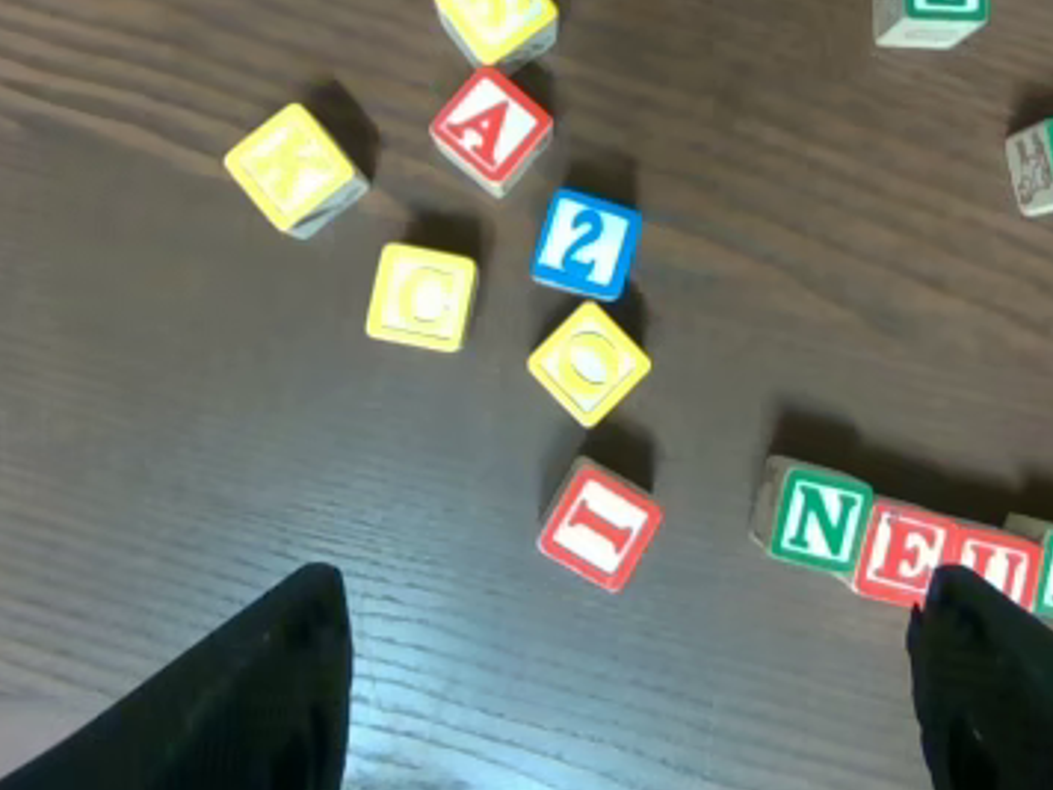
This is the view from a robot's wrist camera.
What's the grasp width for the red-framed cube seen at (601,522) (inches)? 1.3
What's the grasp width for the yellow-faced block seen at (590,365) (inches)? 1.2
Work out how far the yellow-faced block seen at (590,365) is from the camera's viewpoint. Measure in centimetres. 30.7
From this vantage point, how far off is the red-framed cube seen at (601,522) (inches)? 12.0
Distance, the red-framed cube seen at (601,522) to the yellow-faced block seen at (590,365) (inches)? 2.0
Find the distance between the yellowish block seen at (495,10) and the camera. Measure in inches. 12.2
